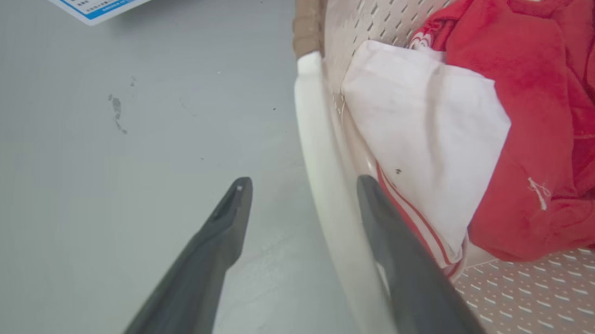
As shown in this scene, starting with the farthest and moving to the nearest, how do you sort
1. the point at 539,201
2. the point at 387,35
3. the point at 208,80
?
the point at 208,80
the point at 387,35
the point at 539,201

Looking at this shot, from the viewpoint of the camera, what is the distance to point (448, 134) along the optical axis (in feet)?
0.57

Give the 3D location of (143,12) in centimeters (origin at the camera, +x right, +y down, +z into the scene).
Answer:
(-16.3, -16.4, 28.6)

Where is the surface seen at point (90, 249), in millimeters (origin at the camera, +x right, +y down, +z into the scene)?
(-216, 87, 283)

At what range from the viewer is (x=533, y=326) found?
14.8cm

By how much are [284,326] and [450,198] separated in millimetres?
181

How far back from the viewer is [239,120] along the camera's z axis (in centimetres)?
26.7

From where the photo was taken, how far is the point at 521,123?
15.9 cm

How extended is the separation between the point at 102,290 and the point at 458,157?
0.35 m

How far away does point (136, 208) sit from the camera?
0.28m

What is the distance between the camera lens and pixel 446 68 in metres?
0.17

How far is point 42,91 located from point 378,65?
0.37 meters

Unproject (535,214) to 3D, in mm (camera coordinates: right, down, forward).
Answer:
(154, 31, 161)

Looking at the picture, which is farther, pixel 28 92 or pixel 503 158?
pixel 28 92

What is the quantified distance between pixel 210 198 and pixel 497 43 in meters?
0.26

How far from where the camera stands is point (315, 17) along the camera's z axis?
0.10m

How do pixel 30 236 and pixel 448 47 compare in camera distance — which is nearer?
pixel 448 47

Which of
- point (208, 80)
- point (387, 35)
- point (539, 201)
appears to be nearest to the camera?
point (539, 201)

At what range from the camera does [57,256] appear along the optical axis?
29.1 centimetres

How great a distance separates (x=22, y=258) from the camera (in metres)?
0.30

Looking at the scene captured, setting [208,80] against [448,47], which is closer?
[448,47]

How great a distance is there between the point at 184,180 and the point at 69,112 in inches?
6.25

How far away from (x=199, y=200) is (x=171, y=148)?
0.204 ft
